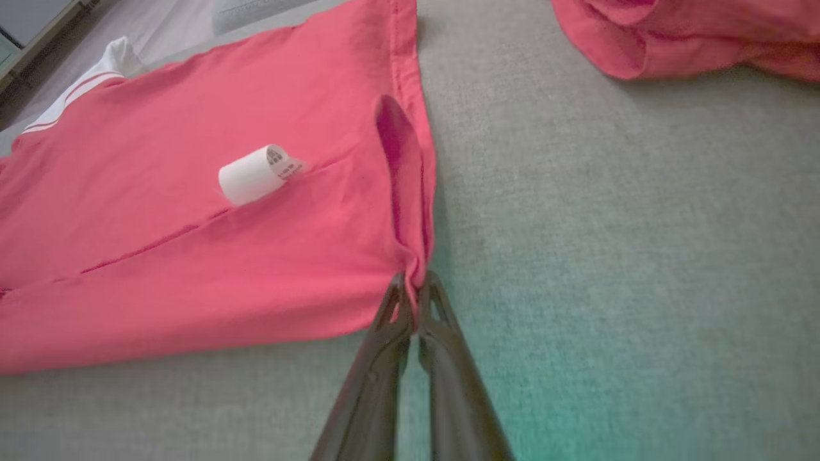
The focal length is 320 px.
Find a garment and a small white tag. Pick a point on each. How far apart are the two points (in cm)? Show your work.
Garment: at (149, 271), depth ~ 16.1 cm
Small white tag: at (252, 177), depth ~ 14.5 cm
Offset across the image ~ 7.7 cm
Depth offset = 16.1 - 14.5 = 1.6 cm
Total distance = sqrt(offset across the image**2 + depth offset**2) = sqrt(7.7**2 + 1.6**2) = 7.9 cm
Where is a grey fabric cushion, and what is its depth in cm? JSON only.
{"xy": [240, 16], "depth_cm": 46.9}
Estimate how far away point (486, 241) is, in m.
0.13
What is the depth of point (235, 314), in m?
0.13
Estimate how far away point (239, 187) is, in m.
0.15
